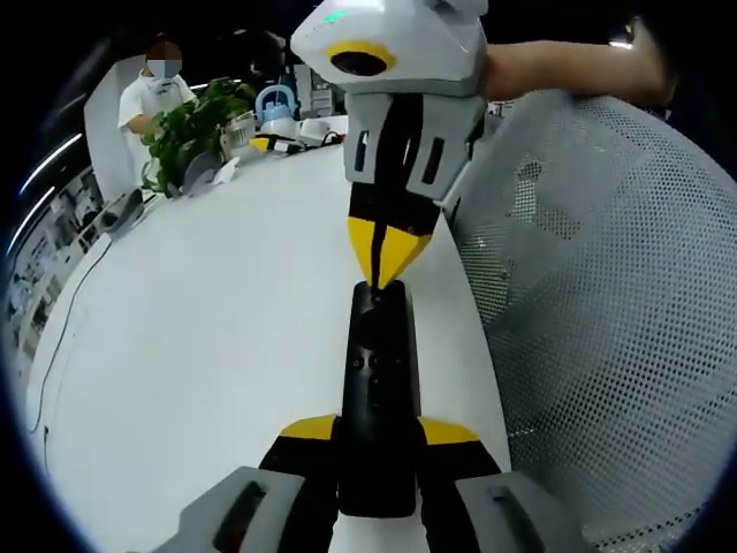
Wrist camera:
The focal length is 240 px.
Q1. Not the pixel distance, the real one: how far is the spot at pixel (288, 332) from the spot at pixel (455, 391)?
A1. 0.119 m.

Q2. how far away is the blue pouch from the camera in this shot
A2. I don't see any blue pouch in this image.

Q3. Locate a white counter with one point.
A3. (207, 346)

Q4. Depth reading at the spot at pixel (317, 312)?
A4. 0.175 m.

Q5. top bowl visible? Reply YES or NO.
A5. NO.

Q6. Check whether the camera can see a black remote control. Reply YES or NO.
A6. YES.

